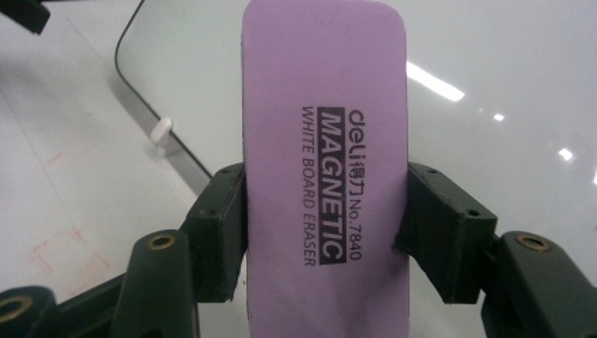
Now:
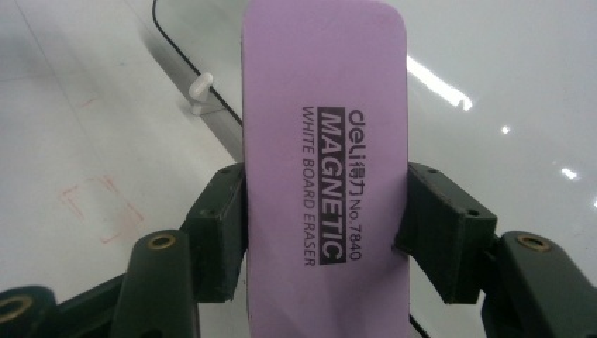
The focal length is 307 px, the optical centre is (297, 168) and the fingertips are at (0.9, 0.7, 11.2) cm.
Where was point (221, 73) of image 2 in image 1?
[181, 115]
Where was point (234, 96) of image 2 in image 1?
[193, 138]
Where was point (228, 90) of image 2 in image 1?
[187, 133]
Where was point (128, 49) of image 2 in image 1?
[95, 99]
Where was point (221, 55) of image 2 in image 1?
[182, 95]
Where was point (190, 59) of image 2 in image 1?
[151, 105]
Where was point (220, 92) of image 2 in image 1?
[179, 135]
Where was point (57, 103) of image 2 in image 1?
[27, 161]
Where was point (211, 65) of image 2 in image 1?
[172, 107]
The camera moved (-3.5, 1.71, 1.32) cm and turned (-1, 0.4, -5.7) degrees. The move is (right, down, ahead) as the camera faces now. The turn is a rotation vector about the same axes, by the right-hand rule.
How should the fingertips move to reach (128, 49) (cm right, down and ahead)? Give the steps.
Match in image 1: (95, 99)
Lens distortion: small
With the camera's turn undone = (95, 99) rotated by (1, -0.4, 5.7) degrees = (99, 73)
Parallax in x = 99 - 128 = -29 px
Pixels from centre = 99 - 297 = -198 px
Depth = (focal length * move right - pixels from centre * move ahead) / parallax = (307 * (-3.5) - (-198) * 1.32) / (-29) = (-1074.5 - (-261.36)) / (-29) = -813.14 / (-29) = 28.0 cm
Right of the camera ~ -15.6 cm
Down from the camera ~ -10.9 cm
Offset = (right, down, depth) - fingertips = (-15.6, -10.9, 28.0) - (0.9, 0.7, 11.2) = (-16.5, -11.6, 16.8) cm
Between the fingers? no
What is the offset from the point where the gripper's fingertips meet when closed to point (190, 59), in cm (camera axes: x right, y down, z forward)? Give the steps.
Match in image 1: (151, 105)
Lens distortion: small
With the camera's turn undone = (151, 105) rotated by (1, -0.4, 5.7) degrees = (155, 85)
Parallax in x = 155 - 190 = -35 px
Pixels from centre = 155 - 297 = -142 px
Depth = (focal length * move right - pixels from centre * move ahead) / parallax = (307 * (-3.5) - (-142) * 1.32) / (-35) = (-1074.5 - (-187.44)) / (-35) = -887.06 / (-35) = 25.3 cm
Right of the camera = (x - centre x) * depth / focal length = (190 - 297) * 25.3 / 307 = -8.8 cm
Down from the camera = (y - centre y) * depth / focal length = (59 - 168) * 25.3 / 307 = -9.0 cm
Offset = (right, down, depth) - fingertips = (-8.8, -9.0, 25.3) - (0.9, 0.7, 11.2) = (-9.7, -9.7, 14.1) cm
Between the fingers? no
